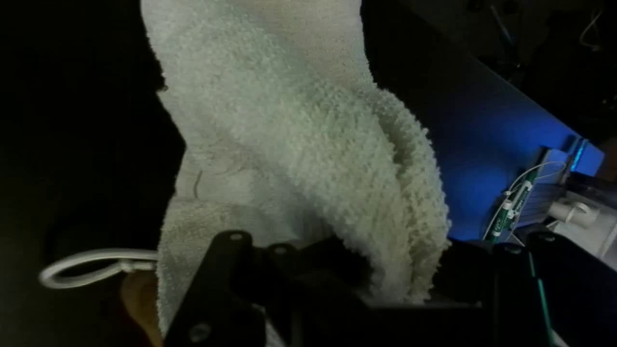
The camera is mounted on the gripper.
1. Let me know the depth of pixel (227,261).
10.7 centimetres
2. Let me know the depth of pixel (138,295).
24.5 centimetres
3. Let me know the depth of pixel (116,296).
24.6 centimetres
